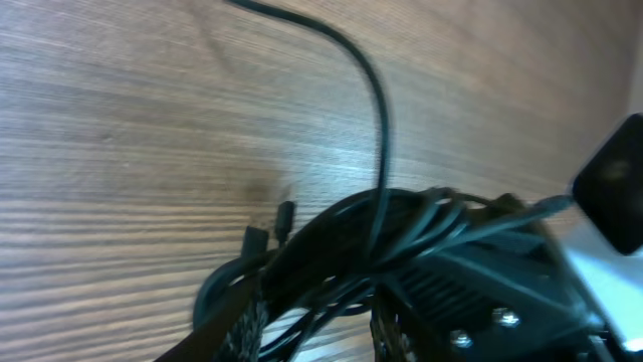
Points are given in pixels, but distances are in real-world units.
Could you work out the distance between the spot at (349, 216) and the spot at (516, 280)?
Approx. 2.5 in.

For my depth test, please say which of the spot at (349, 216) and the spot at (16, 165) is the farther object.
The spot at (16, 165).

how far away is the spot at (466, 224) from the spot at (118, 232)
Approx. 6.9 in.

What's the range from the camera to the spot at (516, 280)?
Approx. 4.4 in.

